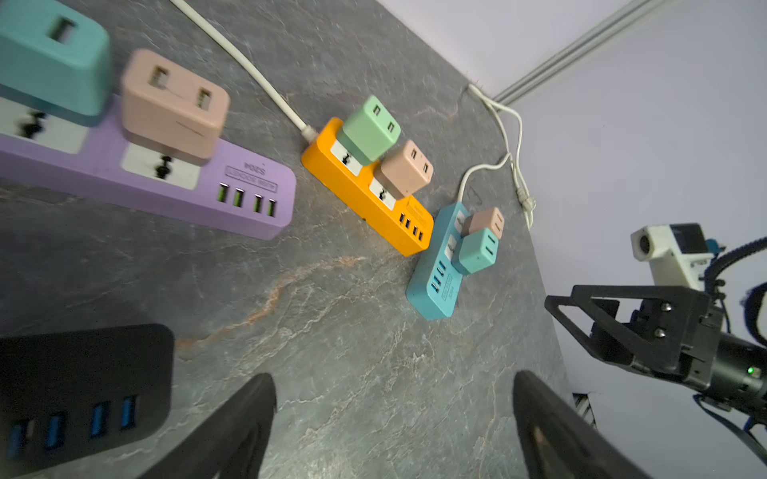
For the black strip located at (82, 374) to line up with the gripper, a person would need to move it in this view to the right.
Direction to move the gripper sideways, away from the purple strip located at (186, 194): right.
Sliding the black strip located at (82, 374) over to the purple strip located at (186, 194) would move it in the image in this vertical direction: up.
